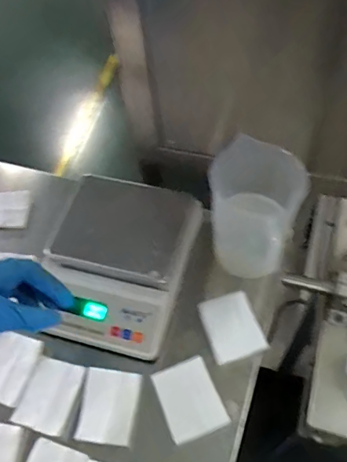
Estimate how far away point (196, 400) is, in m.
0.569
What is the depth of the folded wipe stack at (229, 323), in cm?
62.2
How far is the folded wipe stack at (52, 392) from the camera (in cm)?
59.1
